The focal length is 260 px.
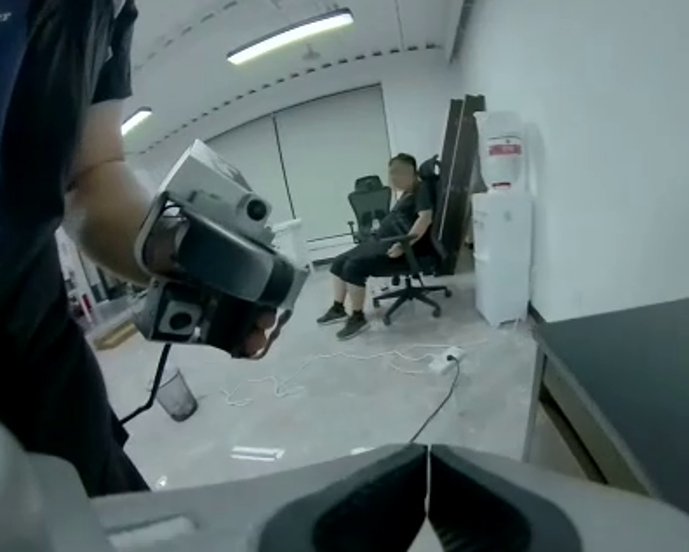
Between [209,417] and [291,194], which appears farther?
[291,194]

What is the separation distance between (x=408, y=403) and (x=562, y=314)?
897mm

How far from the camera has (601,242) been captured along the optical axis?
2.155 ft

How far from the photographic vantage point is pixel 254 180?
4.330 metres

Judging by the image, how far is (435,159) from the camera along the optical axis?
181.0 cm

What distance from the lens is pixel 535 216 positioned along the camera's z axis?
1229 millimetres

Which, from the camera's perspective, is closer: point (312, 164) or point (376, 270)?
point (376, 270)

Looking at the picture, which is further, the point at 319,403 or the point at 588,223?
the point at 319,403

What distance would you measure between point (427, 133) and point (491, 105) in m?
1.597

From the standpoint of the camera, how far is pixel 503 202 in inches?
48.96

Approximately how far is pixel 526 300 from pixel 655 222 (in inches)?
42.49

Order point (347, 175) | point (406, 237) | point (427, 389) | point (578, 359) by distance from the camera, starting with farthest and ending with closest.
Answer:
point (347, 175) → point (406, 237) → point (427, 389) → point (578, 359)

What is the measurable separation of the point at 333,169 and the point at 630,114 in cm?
378.8

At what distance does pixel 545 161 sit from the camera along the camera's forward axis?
1031 millimetres

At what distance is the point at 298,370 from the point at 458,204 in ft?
6.329

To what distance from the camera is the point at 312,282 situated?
320.3 cm

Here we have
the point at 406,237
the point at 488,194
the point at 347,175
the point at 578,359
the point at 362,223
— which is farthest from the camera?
the point at 347,175

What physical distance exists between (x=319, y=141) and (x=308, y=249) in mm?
1609

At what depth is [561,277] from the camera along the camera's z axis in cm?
98.5

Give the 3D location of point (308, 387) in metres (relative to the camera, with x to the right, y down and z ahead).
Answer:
(-0.215, 0.592, 1.383)

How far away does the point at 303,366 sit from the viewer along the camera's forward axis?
158.4 cm

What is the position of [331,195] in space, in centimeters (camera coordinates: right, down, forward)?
(-22.2, -120.5, 405.7)

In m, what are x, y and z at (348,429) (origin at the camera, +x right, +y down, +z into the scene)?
(-0.011, 0.652, 1.033)
